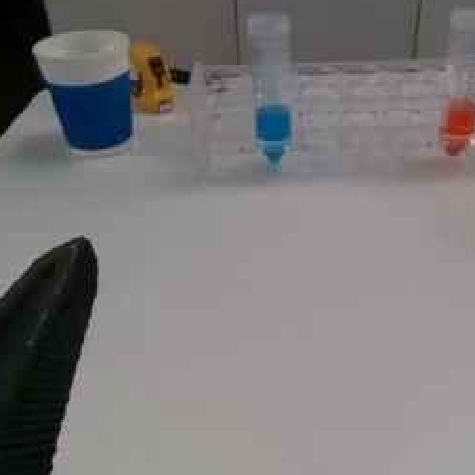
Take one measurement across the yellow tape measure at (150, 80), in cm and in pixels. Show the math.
True size: about 6.5 cm
Edges: (147, 43), (154, 112)
Size in the image = sqrt((154 - 147)^2 + (112 - 43)^2) = 69 px
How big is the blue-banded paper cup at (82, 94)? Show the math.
True size: about 10.7 cm
Edges: (80, 31), (84, 155)
Size in the image = sqrt((84 - 80)^2 + (155 - 31)^2) = 124 px
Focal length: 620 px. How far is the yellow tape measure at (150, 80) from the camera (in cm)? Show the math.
Depth = focal length * true size / size in the image = 620 * 6.5 / 69 = 58.4 cm
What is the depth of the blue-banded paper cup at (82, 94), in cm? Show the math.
Depth = focal length * true size / size in the image = 620 * 10.7 / 124 = 53.5 cm
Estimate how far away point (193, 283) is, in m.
0.390
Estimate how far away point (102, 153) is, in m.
0.536
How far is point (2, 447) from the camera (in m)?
0.078
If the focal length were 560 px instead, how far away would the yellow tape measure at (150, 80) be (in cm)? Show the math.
Depth = focal length * true size / size in the image = 560 * 6.5 / 69 = 52.8 cm
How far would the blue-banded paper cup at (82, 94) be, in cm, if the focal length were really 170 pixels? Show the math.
Depth = focal length * true size / size in the image = 170 * 10.7 / 124 = 14.7 cm
